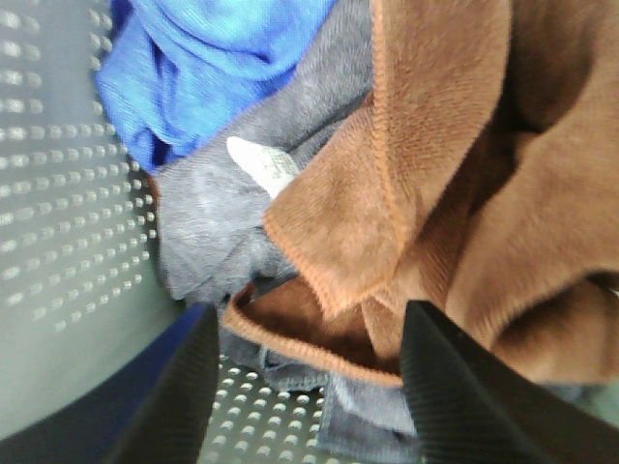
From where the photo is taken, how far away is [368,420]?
0.687 ft

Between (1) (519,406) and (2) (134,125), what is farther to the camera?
(2) (134,125)

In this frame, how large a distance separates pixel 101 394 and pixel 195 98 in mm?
163

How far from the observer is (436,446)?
0.097 meters

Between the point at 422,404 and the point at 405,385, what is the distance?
0.041ft

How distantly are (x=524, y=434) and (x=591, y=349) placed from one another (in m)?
0.120

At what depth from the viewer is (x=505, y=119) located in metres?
0.182

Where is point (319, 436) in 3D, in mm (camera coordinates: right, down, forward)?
(5, 105, 223)

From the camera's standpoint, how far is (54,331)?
203 millimetres

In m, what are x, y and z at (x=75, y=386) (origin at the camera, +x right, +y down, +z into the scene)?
(-0.102, 0.077, 0.213)

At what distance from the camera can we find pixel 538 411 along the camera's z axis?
0.237 ft

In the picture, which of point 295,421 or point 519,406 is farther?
point 295,421

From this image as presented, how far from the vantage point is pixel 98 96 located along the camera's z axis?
227mm

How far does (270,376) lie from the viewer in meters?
0.253

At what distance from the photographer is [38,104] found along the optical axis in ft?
0.617

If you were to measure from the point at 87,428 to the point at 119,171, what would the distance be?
0.655 ft

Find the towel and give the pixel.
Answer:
(434, 173)

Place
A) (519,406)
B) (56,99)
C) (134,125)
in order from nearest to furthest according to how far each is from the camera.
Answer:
(519,406) < (56,99) < (134,125)
